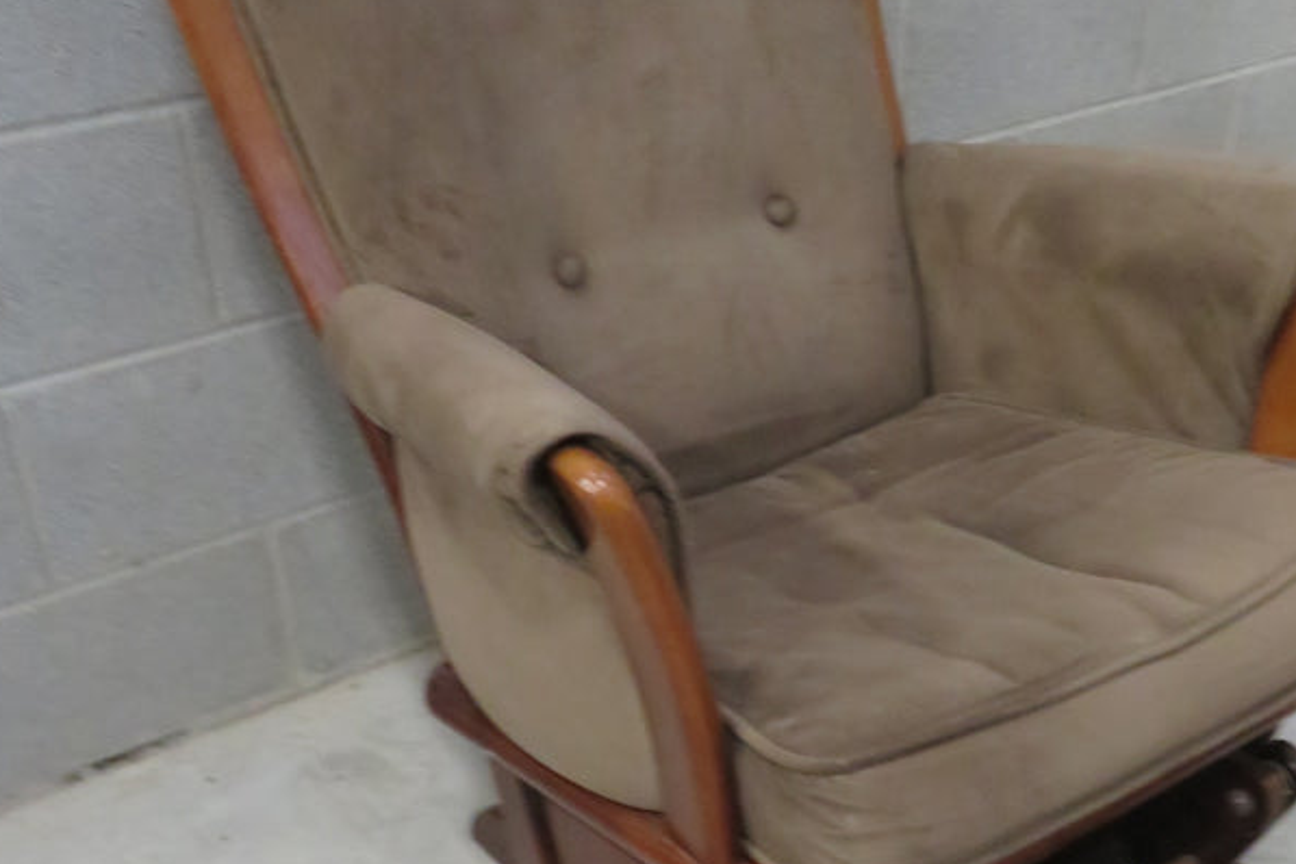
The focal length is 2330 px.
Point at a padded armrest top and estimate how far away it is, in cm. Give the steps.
Location: (1108, 278)
Edges: (917, 255), (1288, 302)
Size in pixels = sqrt((1288 - 917)^2 + (302 - 255)^2) = 374 px
Physical size ≈ 30.4 cm
Distance = focal length * physical size / size in pixels = 2330 * 30.4 / 374 = 189.4 cm
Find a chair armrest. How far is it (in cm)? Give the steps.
Location: (554, 511)
Edges: (378, 287), (734, 858)
Size in pixels = sqrt((734 - 378)^2 + (858 - 287)^2) = 673 px
Physical size ≈ 43.1 cm
Distance = focal length * physical size / size in pixels = 2330 * 43.1 / 673 = 149.2 cm
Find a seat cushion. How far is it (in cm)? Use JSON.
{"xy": [1008, 626], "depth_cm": 162.9}
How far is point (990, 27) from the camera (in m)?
2.53
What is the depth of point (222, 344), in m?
2.12
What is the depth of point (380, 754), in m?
2.27
